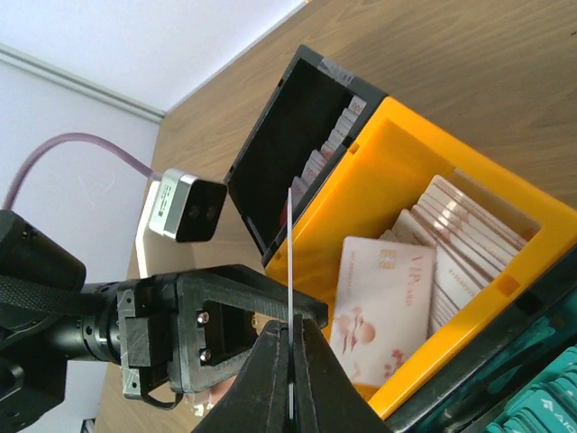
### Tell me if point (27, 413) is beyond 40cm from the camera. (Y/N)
N

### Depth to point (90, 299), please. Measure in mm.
230mm

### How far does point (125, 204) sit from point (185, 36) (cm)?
42.7cm

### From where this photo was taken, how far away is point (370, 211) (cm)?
23.9cm

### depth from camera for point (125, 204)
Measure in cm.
83.0cm

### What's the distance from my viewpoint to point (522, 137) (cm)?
21.3cm

